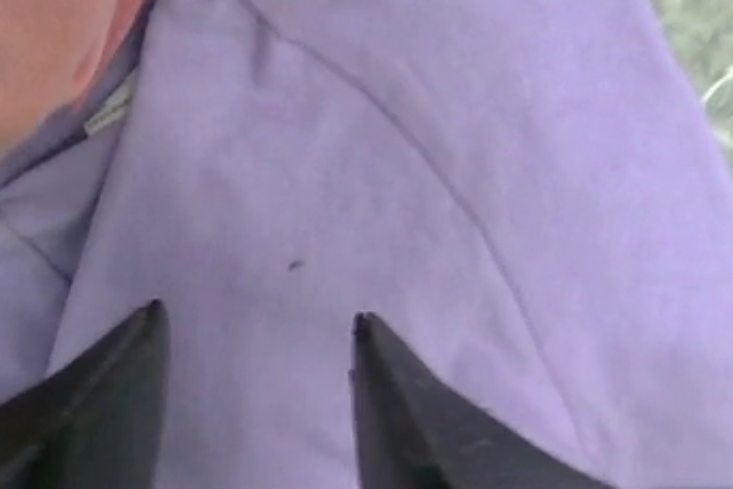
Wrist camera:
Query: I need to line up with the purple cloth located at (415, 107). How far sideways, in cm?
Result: right: 3.9
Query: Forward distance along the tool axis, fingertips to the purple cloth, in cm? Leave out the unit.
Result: 9.4
